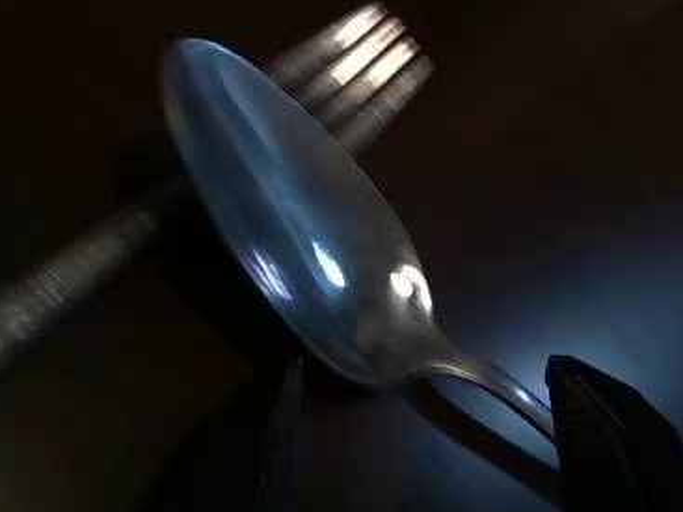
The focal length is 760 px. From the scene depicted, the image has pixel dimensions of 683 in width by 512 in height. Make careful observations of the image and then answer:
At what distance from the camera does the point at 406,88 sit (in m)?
0.17

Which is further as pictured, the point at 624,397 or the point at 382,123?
the point at 382,123

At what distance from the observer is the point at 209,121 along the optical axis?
10.3 cm

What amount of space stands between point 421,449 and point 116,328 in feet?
0.18

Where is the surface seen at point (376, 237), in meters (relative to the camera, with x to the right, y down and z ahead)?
(0.006, -0.003, 0.119)

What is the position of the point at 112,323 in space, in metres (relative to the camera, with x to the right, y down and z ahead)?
(-0.031, 0.009, 0.102)

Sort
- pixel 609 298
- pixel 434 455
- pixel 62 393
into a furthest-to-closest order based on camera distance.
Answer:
pixel 609 298
pixel 434 455
pixel 62 393

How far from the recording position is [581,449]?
3.59 inches

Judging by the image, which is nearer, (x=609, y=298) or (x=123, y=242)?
(x=123, y=242)

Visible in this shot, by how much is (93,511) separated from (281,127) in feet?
0.19

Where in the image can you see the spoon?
(285,203)

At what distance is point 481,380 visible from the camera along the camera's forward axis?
119mm

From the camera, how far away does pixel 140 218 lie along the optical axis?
0.367ft

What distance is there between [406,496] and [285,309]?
0.130 ft

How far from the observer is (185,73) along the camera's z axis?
0.10 m

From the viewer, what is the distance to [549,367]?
110mm

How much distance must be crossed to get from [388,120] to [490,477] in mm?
75

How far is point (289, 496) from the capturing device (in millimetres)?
87
